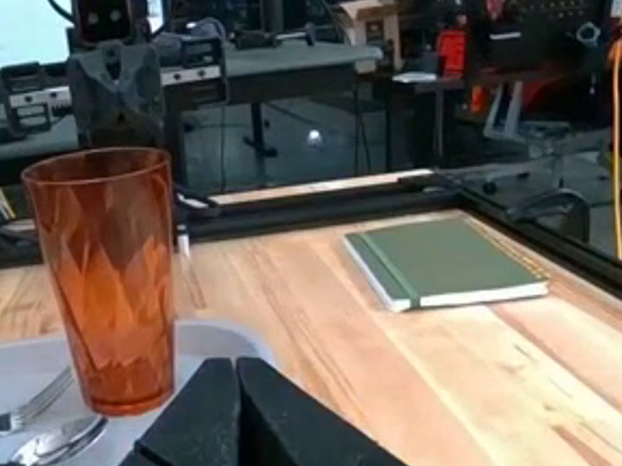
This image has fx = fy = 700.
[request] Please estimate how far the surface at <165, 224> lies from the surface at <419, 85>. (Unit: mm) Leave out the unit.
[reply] 2282
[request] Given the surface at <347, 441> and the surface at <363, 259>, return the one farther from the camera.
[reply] surface at <363, 259>
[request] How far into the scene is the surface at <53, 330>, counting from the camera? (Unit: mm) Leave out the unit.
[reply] 558
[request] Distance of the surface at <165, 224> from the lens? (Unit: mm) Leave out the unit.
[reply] 410
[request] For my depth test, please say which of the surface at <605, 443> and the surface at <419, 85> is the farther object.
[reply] surface at <419, 85>
